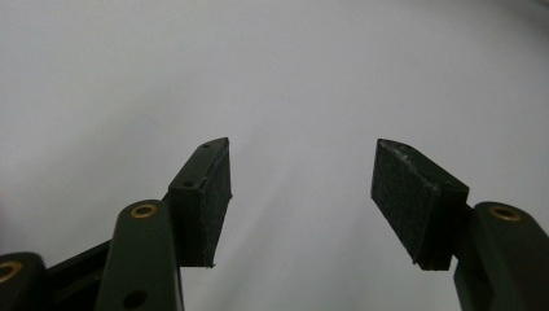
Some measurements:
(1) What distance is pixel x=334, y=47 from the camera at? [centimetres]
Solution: About 24.5 centimetres.
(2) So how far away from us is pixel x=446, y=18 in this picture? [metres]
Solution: Approximately 0.284 metres.
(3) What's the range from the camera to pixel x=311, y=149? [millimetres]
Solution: Somewhere near 200 millimetres.
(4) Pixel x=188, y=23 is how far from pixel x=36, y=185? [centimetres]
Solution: About 15.9 centimetres apart.
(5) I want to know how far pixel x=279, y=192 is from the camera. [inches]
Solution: I'd estimate 7.2 inches.
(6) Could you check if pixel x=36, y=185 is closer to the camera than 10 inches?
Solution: yes
